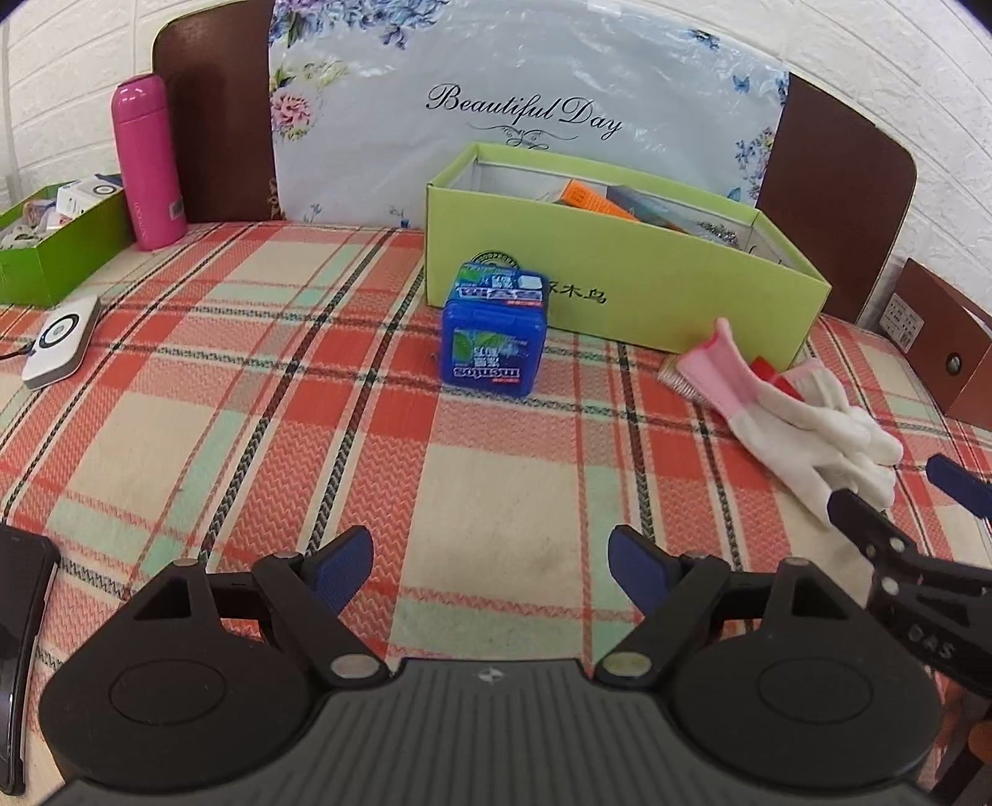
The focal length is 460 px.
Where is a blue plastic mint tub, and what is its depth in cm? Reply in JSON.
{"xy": [492, 328], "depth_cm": 22.9}
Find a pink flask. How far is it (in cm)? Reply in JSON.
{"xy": [148, 162], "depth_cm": 31.1}
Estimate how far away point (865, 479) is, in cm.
19.8
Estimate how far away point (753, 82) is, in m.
0.282
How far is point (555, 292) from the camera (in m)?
0.289
